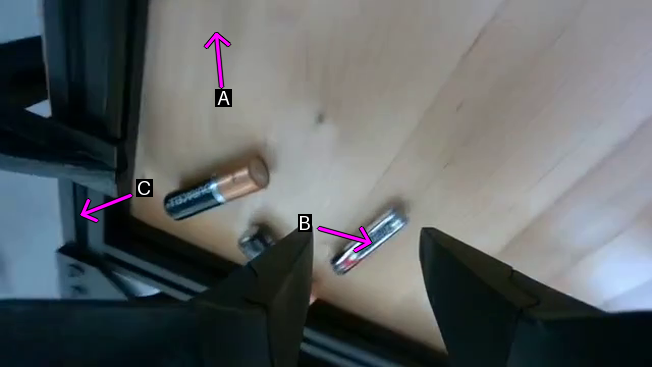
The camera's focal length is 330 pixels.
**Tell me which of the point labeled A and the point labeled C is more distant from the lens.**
the point labeled C

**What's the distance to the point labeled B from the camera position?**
approx. 14.8 centimeters

